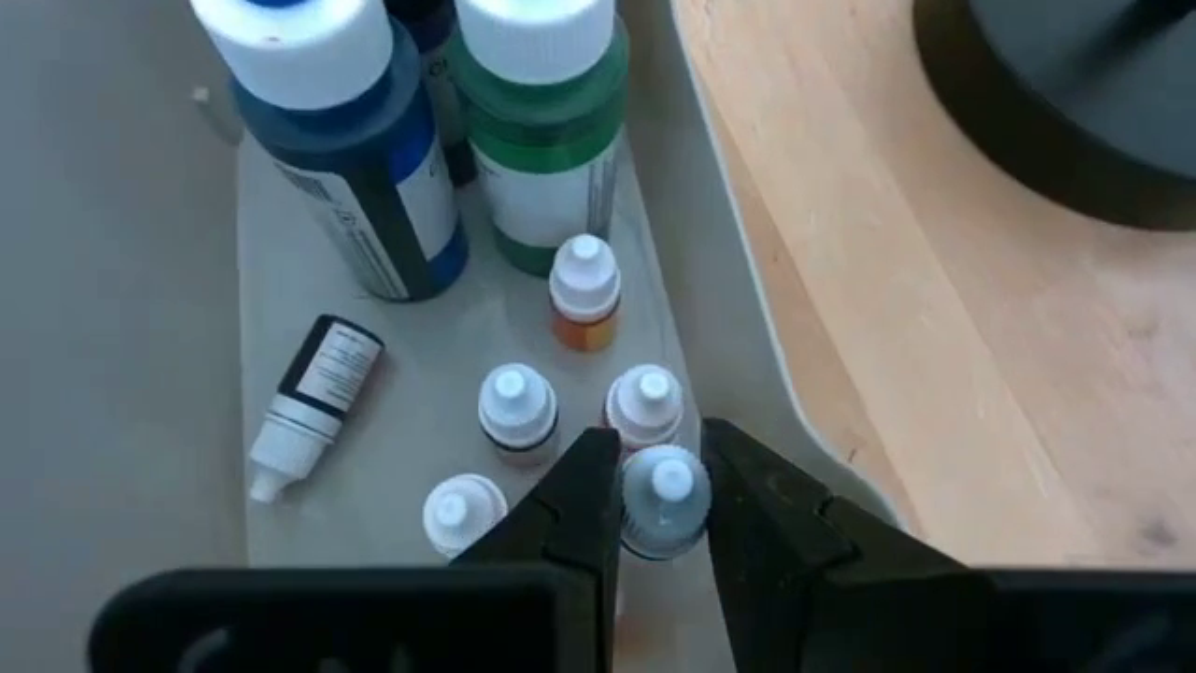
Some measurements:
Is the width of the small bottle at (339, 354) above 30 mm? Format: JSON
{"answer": false}
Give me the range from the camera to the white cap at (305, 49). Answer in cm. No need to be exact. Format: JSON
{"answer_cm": 9}
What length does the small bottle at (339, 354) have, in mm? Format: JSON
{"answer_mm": 49}
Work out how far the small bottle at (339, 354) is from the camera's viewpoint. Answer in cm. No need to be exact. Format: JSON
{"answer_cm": 15}
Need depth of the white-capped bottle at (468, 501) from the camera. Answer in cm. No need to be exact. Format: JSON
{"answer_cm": 12}
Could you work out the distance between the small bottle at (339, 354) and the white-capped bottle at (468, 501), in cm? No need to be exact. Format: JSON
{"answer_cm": 6}
